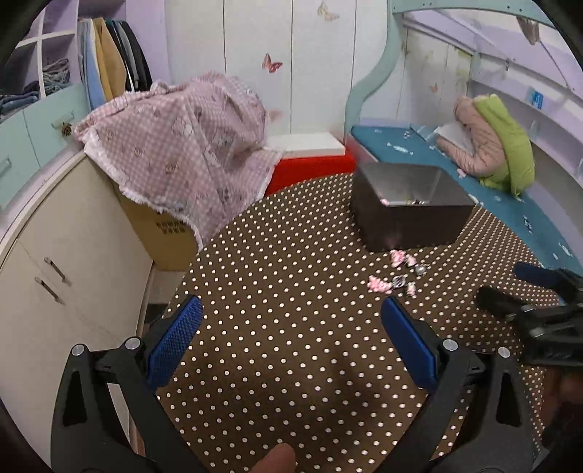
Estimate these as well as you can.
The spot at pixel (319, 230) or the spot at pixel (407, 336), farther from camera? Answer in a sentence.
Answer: The more distant is the spot at pixel (319, 230).
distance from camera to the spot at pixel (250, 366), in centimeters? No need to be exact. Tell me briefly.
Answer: About 16 cm from the camera.
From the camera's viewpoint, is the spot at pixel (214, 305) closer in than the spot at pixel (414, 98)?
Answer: Yes.
